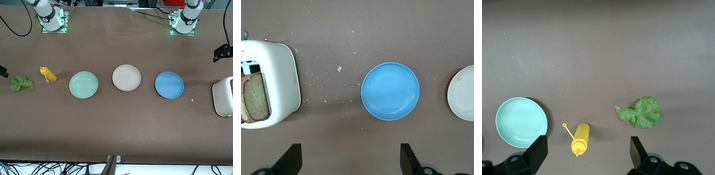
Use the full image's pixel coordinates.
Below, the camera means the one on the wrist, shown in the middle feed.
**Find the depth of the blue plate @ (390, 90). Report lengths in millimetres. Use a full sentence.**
In camera coordinates, the blue plate @ (390, 90) has a depth of 576 millimetres.

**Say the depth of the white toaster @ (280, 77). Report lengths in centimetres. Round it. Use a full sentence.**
The white toaster @ (280, 77) appears at a camera distance of 44 centimetres.

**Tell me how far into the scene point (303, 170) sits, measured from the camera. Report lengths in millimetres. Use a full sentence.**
The distance from the camera to point (303, 170) is 628 millimetres.

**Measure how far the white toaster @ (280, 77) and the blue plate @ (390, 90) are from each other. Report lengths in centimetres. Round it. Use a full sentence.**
The white toaster @ (280, 77) and the blue plate @ (390, 90) are 34 centimetres apart.

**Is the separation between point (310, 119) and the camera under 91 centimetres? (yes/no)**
yes

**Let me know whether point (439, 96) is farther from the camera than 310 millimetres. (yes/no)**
yes

